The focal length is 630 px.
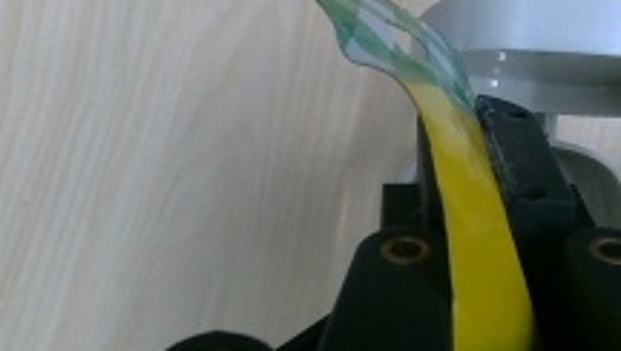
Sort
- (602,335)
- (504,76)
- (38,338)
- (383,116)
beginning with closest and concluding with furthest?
1. (602,335)
2. (504,76)
3. (383,116)
4. (38,338)

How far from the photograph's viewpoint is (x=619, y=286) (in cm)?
6.2

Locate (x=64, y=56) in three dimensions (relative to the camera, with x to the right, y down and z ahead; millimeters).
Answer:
(-109, -55, 300)

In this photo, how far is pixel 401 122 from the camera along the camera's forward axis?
287 mm

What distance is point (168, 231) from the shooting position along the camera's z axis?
0.30 metres

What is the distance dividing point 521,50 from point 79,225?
24.3cm

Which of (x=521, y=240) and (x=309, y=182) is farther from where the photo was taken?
(x=309, y=182)

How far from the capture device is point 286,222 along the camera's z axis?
0.29 m

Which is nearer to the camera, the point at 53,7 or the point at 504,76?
the point at 504,76

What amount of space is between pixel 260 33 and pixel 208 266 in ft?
0.35

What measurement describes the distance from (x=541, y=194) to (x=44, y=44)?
27.3 cm

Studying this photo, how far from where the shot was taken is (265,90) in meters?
0.29

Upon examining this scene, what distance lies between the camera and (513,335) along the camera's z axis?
6.5 centimetres

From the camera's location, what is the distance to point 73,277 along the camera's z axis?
0.30m

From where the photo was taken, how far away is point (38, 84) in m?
0.30

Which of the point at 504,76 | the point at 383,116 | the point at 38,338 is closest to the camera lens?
the point at 504,76

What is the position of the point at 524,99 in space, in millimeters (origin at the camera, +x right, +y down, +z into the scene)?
(64, -23, 180)

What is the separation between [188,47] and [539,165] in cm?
23.3

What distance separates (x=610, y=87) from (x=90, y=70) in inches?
8.95

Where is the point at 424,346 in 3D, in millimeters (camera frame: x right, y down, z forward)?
(11, 16, 58)

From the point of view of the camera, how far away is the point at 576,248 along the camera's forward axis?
0.228 ft

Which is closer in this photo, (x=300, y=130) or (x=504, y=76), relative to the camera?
(x=504, y=76)
